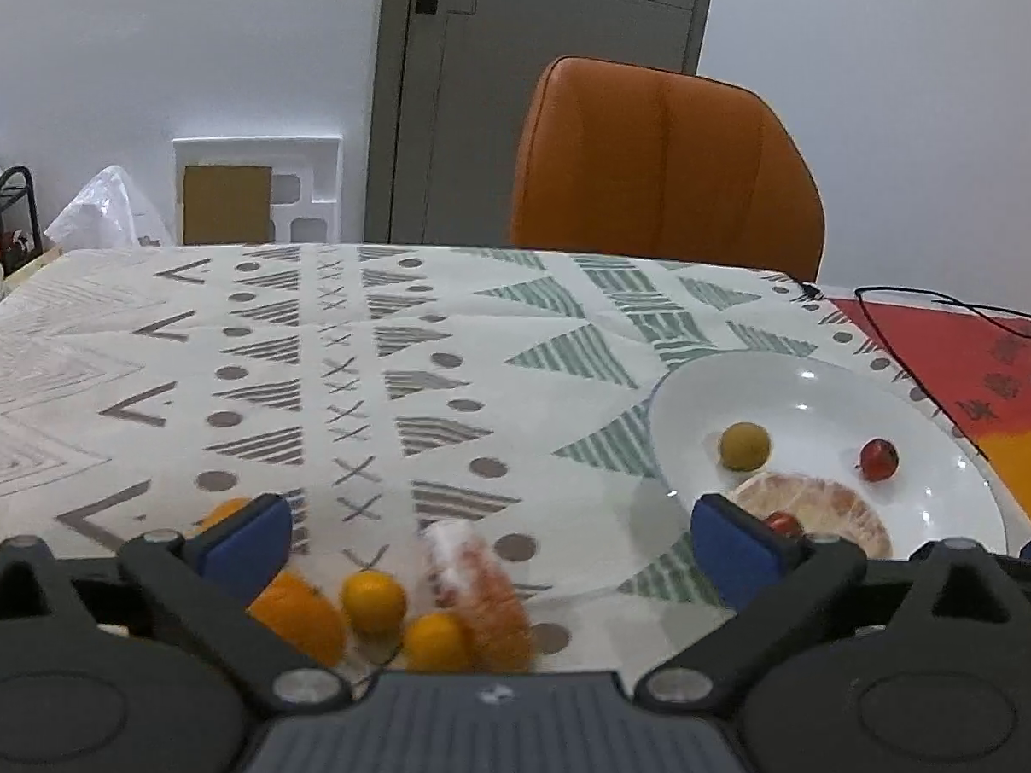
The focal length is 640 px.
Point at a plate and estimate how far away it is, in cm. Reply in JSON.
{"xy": [835, 413], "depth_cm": 34.1}
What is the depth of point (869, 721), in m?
0.047
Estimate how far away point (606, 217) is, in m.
0.758
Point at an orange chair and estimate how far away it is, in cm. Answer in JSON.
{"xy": [664, 165], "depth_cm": 80.2}
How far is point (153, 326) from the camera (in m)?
0.363
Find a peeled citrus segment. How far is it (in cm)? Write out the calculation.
Location: (480, 587)
Endpoints: (452, 614), (511, 580)
Size in the image = √((511 - 452)² + (614 - 580)²) = 68 px
True size ≈ 2.3 cm
Depth = focal length · true size / size in the image = 640 · 2.3 / 68 = 21.6 cm
